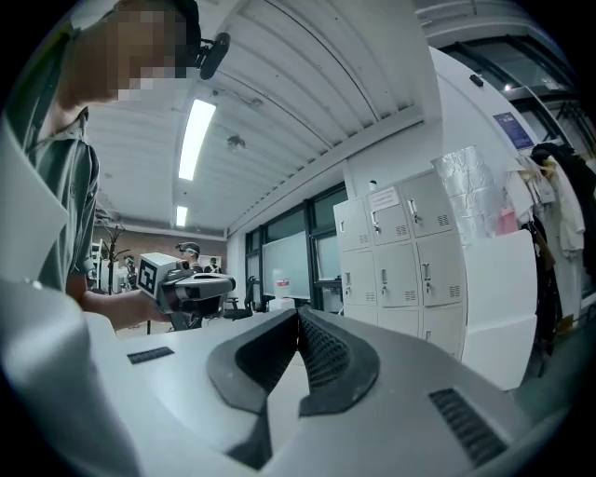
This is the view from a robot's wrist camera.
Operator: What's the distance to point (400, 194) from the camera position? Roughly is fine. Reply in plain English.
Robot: Measured from the camera, point (400, 194) is 0.9 m away.
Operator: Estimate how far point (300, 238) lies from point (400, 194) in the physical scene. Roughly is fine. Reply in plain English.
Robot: Point (300, 238) lies at a distance from point (400, 194) of about 2.0 m.
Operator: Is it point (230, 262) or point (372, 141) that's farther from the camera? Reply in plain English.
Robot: Of point (230, 262) and point (372, 141), the one farther from the camera is point (230, 262).
